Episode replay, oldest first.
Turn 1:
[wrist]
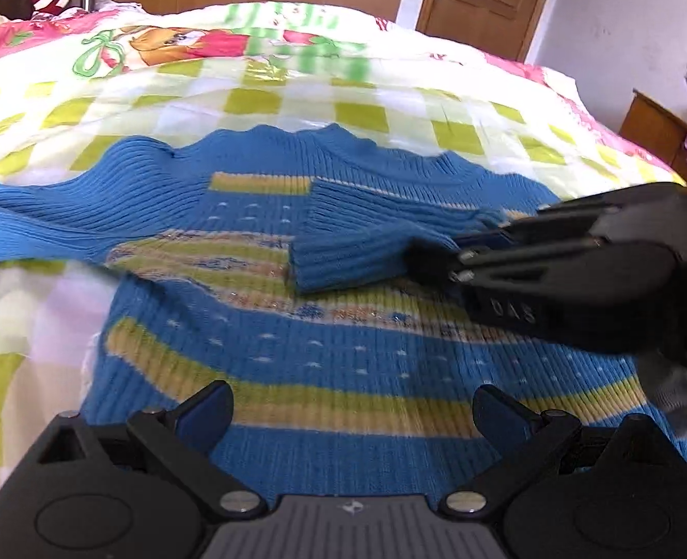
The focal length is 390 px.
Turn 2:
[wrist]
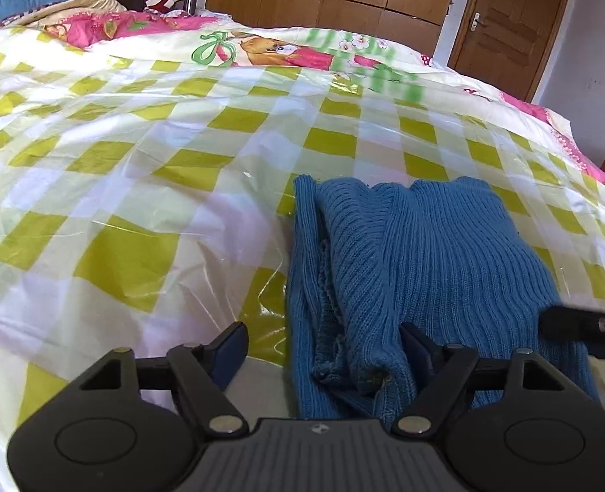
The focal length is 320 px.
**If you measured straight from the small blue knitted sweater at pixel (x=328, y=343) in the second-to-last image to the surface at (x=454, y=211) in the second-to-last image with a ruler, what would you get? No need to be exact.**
About 14 cm apart.

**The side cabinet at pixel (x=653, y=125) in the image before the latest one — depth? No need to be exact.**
Roughly 103 cm.

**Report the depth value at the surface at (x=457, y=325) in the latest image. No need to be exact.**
Maybe 14 cm.

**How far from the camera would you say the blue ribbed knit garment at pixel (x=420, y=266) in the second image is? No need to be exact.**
Its depth is about 16 cm.

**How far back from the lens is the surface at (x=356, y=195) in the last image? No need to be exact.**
19 cm, roughly.

